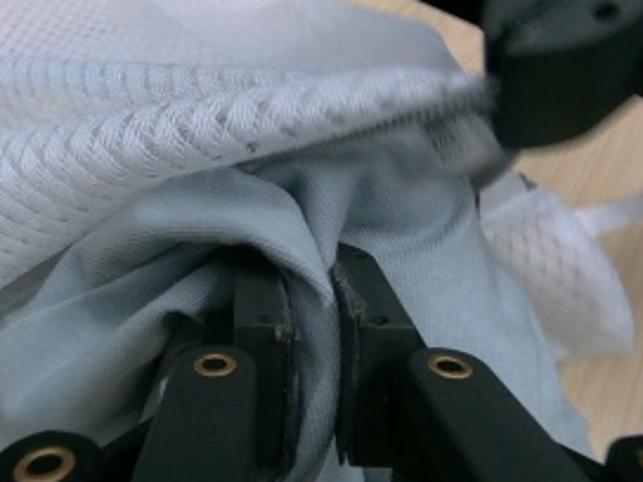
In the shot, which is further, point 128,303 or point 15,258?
point 15,258

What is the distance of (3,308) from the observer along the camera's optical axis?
0.425 ft

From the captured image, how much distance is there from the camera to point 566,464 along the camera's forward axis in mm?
56

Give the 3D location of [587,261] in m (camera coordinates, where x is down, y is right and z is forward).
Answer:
(0.008, 0.101, 0.210)

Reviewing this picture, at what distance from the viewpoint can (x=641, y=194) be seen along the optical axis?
290 millimetres

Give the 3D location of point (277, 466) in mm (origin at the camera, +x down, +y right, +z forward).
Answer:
(35, -7, 79)

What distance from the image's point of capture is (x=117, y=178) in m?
0.090

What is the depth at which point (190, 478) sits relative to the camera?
0.050 meters

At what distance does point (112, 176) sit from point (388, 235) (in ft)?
0.182

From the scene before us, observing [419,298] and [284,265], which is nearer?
[284,265]

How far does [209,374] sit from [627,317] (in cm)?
20.8

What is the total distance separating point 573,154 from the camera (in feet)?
1.017

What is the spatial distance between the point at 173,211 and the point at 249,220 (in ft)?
0.044

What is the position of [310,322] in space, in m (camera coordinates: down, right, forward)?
(0.013, -0.002, 0.084)

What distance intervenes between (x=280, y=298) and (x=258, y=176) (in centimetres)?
2.6

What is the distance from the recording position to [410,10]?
0.380 metres

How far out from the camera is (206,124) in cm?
8.3

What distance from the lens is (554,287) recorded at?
21.1 cm

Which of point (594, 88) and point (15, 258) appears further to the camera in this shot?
point (15, 258)
